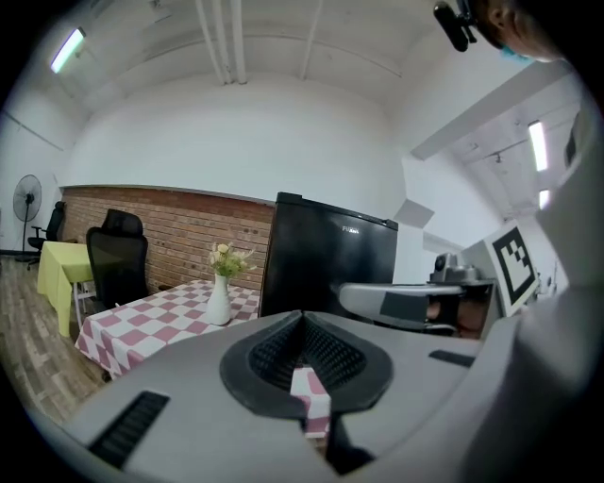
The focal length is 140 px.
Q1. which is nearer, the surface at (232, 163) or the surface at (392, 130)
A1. Pretty sure it's the surface at (232, 163).

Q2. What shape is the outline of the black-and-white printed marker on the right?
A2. Square, seen at an angle.

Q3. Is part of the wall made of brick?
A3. Yes, the lower part of the back wall has a brick surface.

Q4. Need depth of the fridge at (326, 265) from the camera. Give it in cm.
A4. That's 37.2 centimetres.

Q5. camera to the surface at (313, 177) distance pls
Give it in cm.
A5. Depth: 107.4 centimetres.

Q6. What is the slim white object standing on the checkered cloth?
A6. It is a vase holding flowers.

